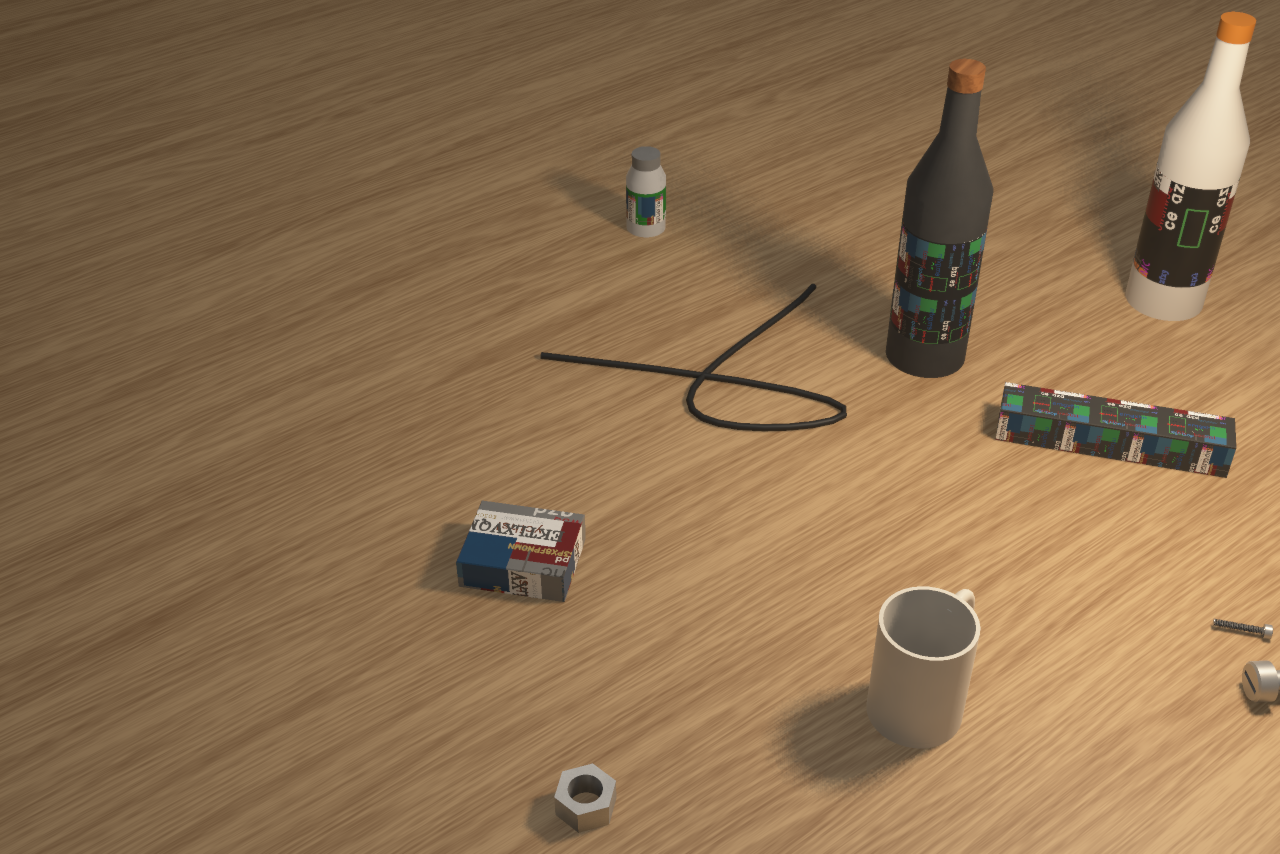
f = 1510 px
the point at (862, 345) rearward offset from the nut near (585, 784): 41 centimeters
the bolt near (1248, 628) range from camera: 118 centimeters
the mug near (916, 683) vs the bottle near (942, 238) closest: the mug
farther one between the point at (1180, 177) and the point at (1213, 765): the point at (1180, 177)
